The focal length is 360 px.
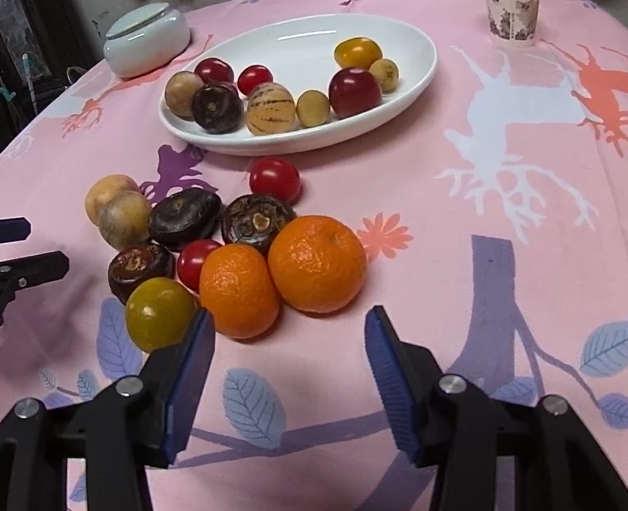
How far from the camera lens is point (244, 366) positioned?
6.77 inches

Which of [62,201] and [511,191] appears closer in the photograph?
[511,191]

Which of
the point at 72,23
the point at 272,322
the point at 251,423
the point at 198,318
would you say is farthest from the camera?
the point at 72,23

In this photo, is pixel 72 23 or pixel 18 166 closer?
pixel 18 166

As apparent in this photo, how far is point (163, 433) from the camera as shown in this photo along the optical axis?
6.7 centimetres

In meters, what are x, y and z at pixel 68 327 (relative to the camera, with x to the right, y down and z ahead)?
(-0.166, 0.053, 0.204)

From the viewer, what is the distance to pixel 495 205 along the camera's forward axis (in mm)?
196

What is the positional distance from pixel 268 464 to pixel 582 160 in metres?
0.261

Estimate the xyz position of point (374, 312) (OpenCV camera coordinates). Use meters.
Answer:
(0.019, 0.018, 0.115)

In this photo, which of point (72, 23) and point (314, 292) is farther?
point (72, 23)

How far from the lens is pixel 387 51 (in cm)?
31.5

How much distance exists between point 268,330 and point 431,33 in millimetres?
362

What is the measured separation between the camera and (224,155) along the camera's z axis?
275mm

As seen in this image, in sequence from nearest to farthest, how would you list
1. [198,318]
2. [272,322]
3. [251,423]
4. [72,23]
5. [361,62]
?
1. [198,318]
2. [251,423]
3. [272,322]
4. [361,62]
5. [72,23]

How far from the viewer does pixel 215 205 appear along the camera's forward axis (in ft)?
0.709

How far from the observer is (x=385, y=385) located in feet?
0.327

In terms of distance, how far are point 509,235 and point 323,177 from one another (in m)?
0.124

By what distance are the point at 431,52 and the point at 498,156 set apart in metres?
0.115

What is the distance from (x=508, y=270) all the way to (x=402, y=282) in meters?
0.057

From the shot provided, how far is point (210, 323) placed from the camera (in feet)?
0.377

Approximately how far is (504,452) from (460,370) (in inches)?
3.24

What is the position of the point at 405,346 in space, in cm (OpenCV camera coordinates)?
(2.6, 2.6, 9.9)

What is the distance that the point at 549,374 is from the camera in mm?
135
